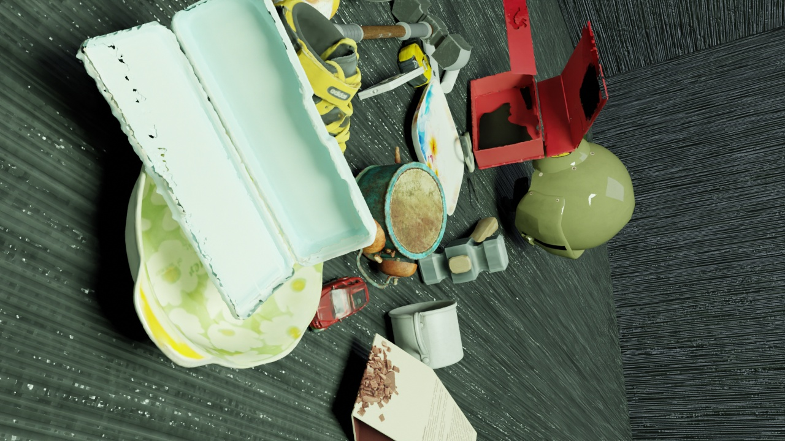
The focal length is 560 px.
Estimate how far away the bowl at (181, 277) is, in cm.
42.7
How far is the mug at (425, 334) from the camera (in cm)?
66.9
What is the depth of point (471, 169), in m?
1.040
